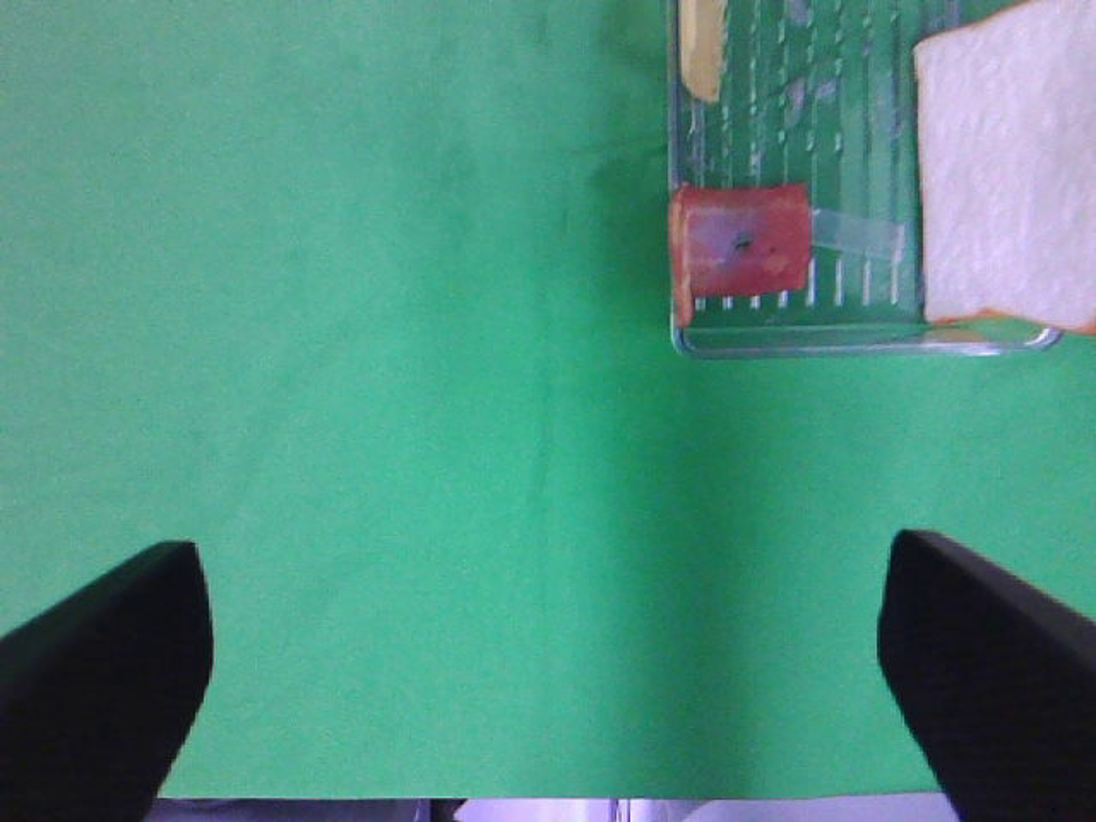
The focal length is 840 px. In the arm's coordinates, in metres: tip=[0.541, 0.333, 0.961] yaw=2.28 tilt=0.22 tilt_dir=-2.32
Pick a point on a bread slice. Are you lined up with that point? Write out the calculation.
Bread slice: pixel (1006, 84)
Spot straight below the gripper: (548, 369)
Offset right in the picture ≈ 0.148 m
Offset up in the picture ≈ 0.105 m
Picture right, in the arm's axes = (cos(yaw), sin(yaw)) = (cos(2.28), sin(2.28)) = (-0.651, 0.759)
Picture up, in the arm's axes = (-sin(yaw), cos(yaw)) = (-0.759, -0.651)
Move = offset right × picture right + offset up × picture up = 0.148 × (-0.651, 0.759) + 0.105 × (-0.759, -0.651) = (-0.176, 0.044) m
New position = tip + move = (0.541, 0.333) + (-0.176, 0.044) = (0.365, 0.377) m
Length of the move = √((-0.176)² + 0.044²) = 0.181 m
Lined up (within 0.02 m)? 0.181 ≥ 0.02, so no
